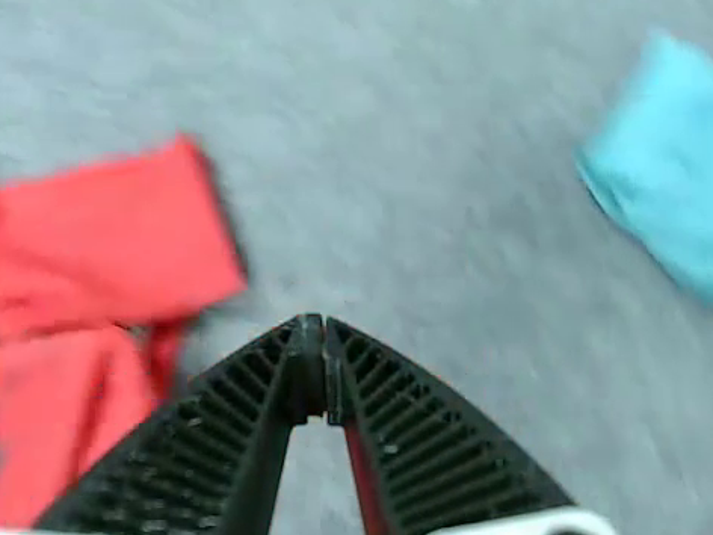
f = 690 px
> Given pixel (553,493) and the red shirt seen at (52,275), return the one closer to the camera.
Pixel (553,493).
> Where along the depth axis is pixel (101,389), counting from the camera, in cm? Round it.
31 cm.
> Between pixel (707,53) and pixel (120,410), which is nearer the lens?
Pixel (120,410).
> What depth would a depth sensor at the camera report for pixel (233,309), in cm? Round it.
36 cm.
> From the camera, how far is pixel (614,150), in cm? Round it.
41 cm.
